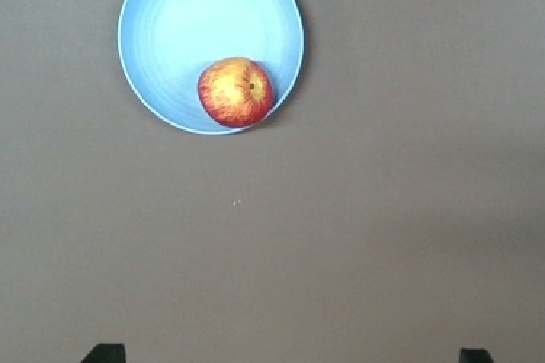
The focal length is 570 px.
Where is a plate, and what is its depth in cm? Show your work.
Position in the image: (185, 18)
Edges: (118, 39), (303, 39)
Size in the image = 303 − 118 = 185 px
Actual size ≈ 19.8 cm
Distance from the camera = focal length × actual size ÷ size in the image = 570 × 19.8 ÷ 185 = 61.0 cm
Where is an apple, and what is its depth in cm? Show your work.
Position in the image: (234, 92)
Edges: (220, 61), (252, 125)
Size in the image = √((252 − 220)² + (125 − 61)²) = 72 px
Actual size ≈ 7.3 cm
Distance from the camera = focal length × actual size ÷ size in the image = 570 × 7.3 ÷ 72 = 57.8 cm
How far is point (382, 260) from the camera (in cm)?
66.2
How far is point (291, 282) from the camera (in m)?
0.668
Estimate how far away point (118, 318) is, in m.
0.681
